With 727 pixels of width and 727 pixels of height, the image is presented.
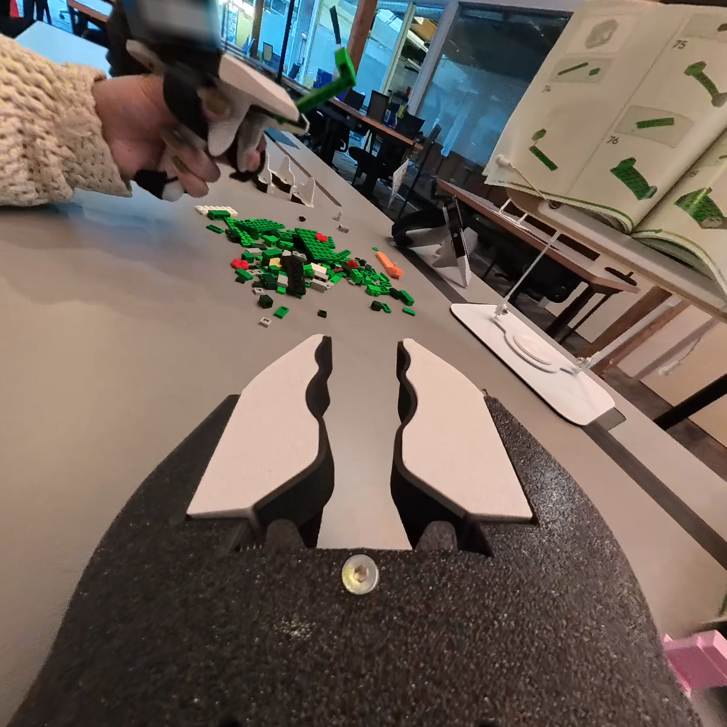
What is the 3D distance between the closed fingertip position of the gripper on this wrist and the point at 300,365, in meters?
0.045

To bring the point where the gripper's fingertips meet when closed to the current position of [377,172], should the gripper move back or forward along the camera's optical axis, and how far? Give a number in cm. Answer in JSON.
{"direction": "forward", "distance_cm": 290.1}

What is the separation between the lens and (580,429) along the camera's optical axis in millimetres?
337

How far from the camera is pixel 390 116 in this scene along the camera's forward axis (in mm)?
4305

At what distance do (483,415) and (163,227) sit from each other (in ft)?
1.165

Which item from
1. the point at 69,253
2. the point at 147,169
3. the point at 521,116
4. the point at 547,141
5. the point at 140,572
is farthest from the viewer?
the point at 521,116

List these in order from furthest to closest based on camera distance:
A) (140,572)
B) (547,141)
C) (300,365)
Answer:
(547,141), (300,365), (140,572)

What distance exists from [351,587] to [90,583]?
44 millimetres

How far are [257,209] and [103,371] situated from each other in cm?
34.5

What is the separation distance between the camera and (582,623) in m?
0.047

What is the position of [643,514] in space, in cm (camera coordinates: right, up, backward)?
(24.6, -13.3, -26.9)

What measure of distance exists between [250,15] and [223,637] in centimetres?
764.5

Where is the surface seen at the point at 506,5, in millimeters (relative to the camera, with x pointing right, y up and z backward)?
(1726, 4327, -3683)

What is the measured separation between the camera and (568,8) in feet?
10.540

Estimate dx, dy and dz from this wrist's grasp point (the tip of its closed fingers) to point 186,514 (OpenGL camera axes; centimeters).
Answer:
(-3.6, -4.0, 8.2)

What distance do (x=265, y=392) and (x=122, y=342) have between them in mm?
157

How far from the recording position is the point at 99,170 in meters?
0.246

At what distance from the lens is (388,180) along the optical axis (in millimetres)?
3519

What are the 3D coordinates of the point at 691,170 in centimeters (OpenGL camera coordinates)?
(31.1, 18.3, -28.9)

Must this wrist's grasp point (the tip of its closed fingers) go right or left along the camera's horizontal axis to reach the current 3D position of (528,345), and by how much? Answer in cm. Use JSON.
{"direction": "right", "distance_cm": 23.1}

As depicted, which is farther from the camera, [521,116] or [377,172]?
[377,172]

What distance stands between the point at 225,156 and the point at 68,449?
0.847ft

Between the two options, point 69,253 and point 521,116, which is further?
point 521,116

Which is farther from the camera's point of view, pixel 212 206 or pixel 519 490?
pixel 212 206

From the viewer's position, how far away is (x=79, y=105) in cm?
22.4

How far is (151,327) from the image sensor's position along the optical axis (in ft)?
0.684

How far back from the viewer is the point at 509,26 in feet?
12.445
